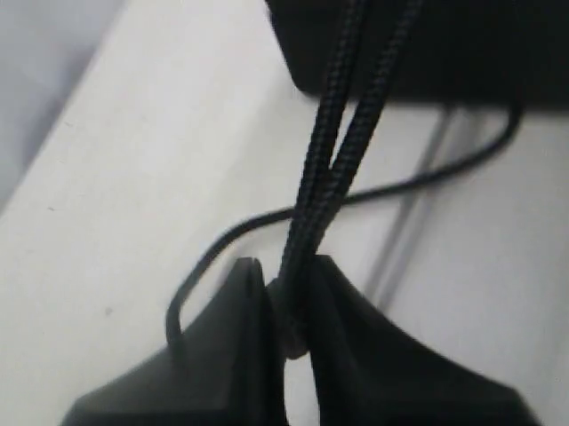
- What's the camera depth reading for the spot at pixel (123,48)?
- 0.396 m from the camera.
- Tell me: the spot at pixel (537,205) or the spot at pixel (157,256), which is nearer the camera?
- The spot at pixel (537,205) is closer to the camera.
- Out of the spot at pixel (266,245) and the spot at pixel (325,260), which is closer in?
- That's the spot at pixel (325,260).
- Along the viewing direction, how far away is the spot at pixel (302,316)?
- About 0.117 m.
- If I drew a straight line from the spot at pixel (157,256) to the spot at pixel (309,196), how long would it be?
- Looks like 0.209 m.
